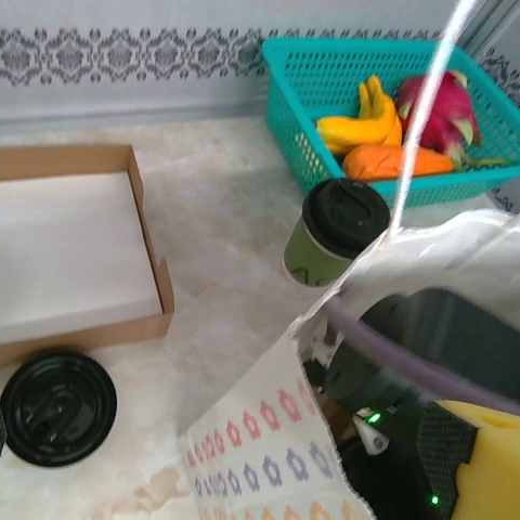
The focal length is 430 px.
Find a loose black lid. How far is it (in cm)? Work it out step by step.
Pixel: (59, 406)
Edge pixels: (58, 350), (58, 466)
Apparent size = 466 - 350 = 116 px
Real size ~ 8.9 cm
Depth = focal length * real size / apparent size = 430 * 8.9 / 116 = 33.0 cm
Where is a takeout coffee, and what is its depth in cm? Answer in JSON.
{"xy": [340, 228], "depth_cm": 38.1}
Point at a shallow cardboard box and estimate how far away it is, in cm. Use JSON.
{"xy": [33, 249], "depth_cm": 42.5}
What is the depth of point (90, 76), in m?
0.532
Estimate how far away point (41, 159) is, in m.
0.458
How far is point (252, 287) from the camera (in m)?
0.474
